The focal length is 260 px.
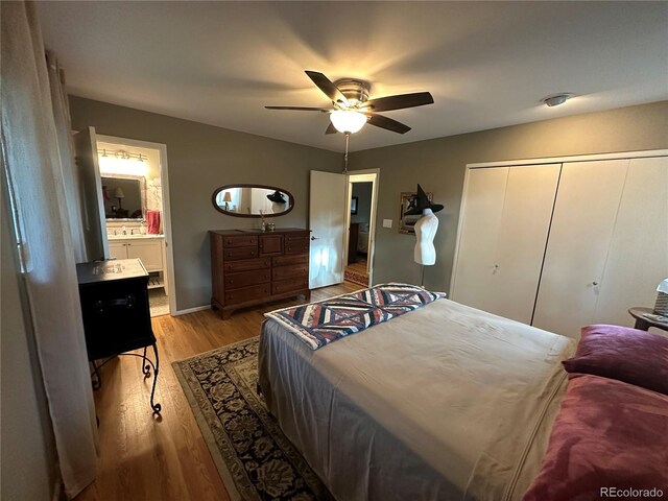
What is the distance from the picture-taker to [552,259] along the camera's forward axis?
2.57 metres

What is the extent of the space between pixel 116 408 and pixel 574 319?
3.96m

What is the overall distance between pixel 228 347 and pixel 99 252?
1.42m

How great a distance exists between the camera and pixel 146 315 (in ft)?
5.52

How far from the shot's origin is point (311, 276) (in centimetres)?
442

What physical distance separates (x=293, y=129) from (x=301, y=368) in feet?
9.21

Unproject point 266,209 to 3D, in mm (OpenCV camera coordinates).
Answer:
(-996, -610, 3799)

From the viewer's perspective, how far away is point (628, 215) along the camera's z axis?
7.18 ft

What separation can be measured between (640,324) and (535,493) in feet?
6.89

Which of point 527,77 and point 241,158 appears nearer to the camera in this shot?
point 527,77

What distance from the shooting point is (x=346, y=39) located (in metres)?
1.42

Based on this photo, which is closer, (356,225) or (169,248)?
(169,248)

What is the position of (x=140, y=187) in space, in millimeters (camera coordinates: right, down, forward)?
(-3080, -1005, 4086)

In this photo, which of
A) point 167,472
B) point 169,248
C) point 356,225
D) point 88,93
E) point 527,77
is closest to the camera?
point 167,472

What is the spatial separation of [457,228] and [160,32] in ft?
10.5

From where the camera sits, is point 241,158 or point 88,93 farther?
point 241,158

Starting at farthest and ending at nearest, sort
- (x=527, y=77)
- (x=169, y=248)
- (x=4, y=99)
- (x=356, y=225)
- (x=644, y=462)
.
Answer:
(x=356, y=225)
(x=169, y=248)
(x=527, y=77)
(x=4, y=99)
(x=644, y=462)

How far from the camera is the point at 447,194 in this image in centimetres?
327

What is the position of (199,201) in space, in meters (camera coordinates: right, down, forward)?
(-1.68, -0.61, 3.21)

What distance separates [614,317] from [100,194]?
4.54m

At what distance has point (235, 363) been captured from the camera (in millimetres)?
2346

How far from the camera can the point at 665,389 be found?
3.31 feet

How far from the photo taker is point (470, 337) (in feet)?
5.28
